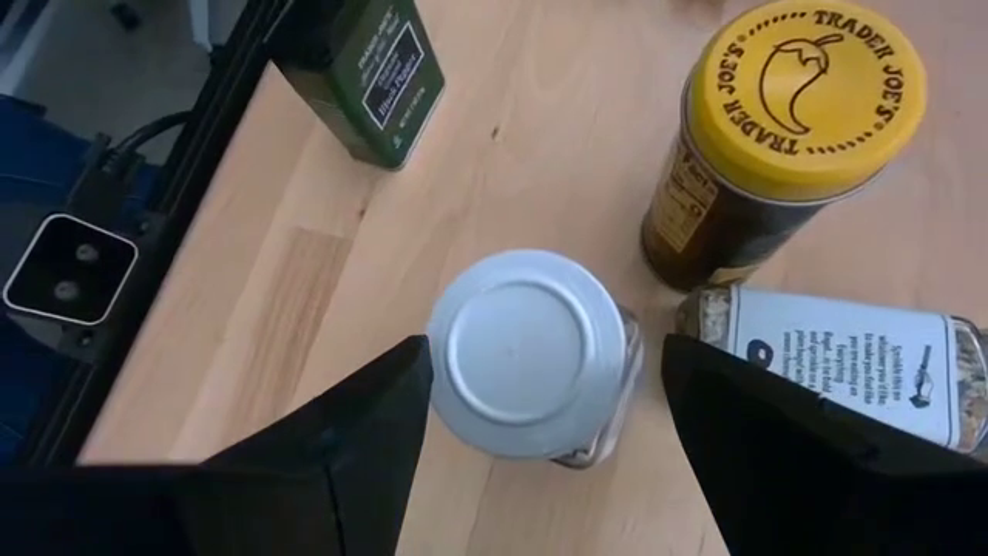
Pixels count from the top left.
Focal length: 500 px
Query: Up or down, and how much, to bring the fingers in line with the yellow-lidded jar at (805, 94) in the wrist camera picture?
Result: up by 54 mm
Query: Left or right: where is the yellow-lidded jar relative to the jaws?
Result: right
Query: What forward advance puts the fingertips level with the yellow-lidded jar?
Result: 24 mm
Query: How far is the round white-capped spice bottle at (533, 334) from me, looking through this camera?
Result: 109 mm
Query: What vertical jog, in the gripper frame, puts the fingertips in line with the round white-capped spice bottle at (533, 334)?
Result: up by 5 mm
